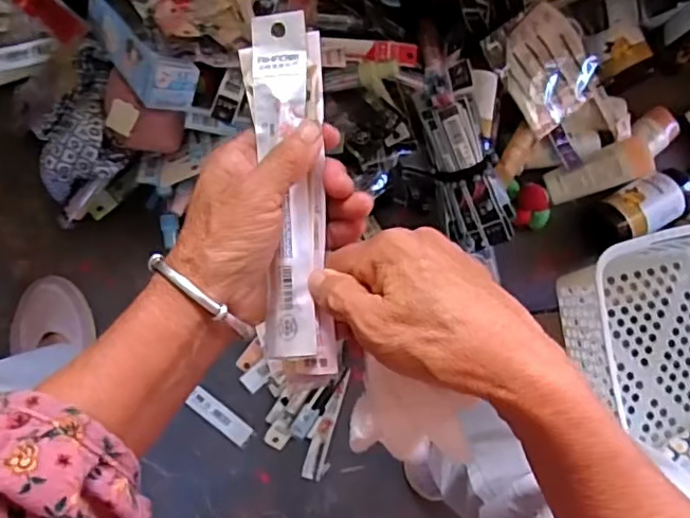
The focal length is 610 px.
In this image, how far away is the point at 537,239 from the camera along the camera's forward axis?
2.669ft

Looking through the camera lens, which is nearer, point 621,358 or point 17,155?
point 621,358

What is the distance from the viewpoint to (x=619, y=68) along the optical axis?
2.653 feet

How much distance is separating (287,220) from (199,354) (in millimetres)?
80

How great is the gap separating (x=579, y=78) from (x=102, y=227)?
2.005 feet

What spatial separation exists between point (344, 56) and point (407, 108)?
0.099 meters

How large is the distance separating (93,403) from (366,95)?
20.23 inches

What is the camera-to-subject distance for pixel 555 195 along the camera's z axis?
80.2 cm

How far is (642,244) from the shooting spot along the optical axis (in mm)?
577

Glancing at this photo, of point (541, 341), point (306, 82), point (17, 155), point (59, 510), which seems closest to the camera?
point (59, 510)

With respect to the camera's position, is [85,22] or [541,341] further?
[85,22]

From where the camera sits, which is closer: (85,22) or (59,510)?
(59,510)

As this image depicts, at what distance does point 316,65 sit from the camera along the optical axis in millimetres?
317

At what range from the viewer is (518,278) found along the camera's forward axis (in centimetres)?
81.8

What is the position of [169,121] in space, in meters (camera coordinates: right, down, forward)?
(-0.177, -0.138, 0.611)

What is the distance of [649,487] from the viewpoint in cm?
25.6

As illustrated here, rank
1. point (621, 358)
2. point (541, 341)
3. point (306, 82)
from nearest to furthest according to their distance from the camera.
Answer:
point (541, 341)
point (306, 82)
point (621, 358)

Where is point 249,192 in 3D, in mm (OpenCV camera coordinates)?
(-45, -31, 282)

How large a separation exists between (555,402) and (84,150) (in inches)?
21.50

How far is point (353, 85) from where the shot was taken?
0.671m

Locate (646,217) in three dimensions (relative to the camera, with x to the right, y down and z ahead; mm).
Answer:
(359, -48, 770)

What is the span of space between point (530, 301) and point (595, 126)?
235 mm

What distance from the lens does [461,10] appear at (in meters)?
0.755
